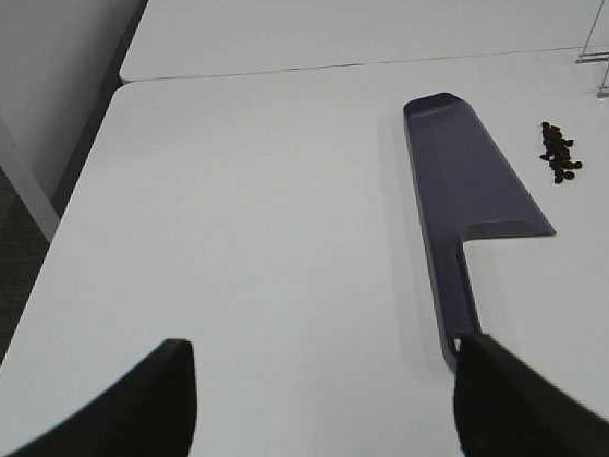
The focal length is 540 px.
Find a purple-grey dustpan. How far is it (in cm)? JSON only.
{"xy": [466, 182], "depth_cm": 52.5}
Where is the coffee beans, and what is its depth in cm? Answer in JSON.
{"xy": [561, 153], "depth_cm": 54.8}
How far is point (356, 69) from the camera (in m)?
0.67
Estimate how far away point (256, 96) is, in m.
0.64
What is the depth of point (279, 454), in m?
0.36
